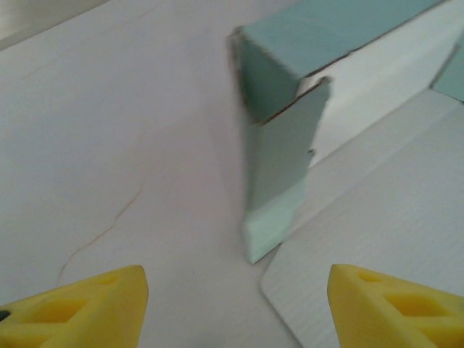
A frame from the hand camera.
Tell me if the thin crack near 131,202 is further right than the fingers.
=> no
Does the TCP fall short of the thin crack near 131,202 after 23 cm along its heading?
=> no
